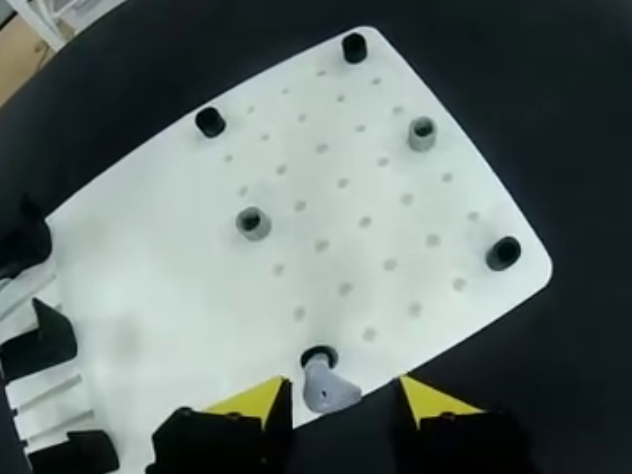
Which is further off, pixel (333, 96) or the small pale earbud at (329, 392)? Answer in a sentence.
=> Pixel (333, 96) is farther.
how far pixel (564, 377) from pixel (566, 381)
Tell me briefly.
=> Roughly 0.2 centimetres in a straight line.
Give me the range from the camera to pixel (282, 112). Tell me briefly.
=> Close to 17.4 centimetres.
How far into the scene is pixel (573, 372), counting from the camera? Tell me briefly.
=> Close to 12.1 centimetres.
